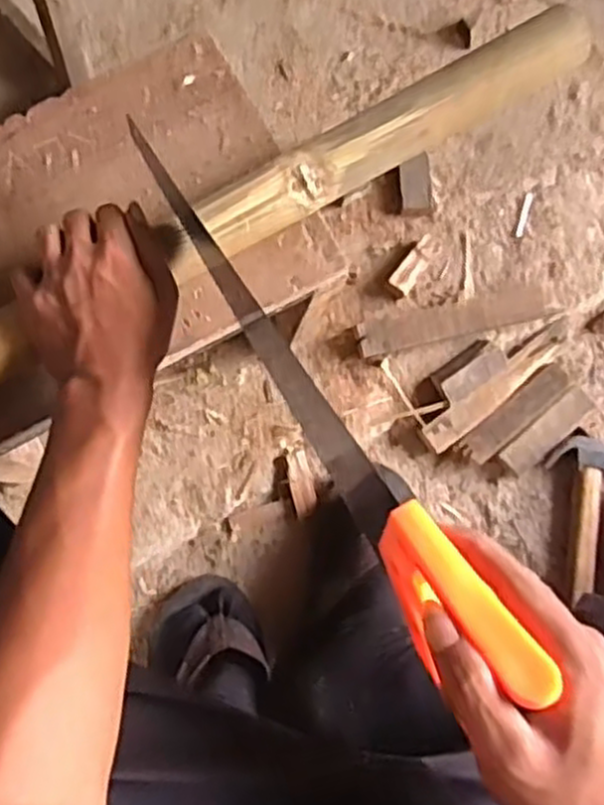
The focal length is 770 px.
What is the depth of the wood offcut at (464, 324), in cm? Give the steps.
Opposite edges: (357, 341), (543, 295)
True span ≈ 18.8 cm
Apparent span = √((543 − 357)² + (341 − 295)²) = 192 px
Depth = focal length × true span / apparent span = 770 × 18.8 / 192 = 75.4 cm
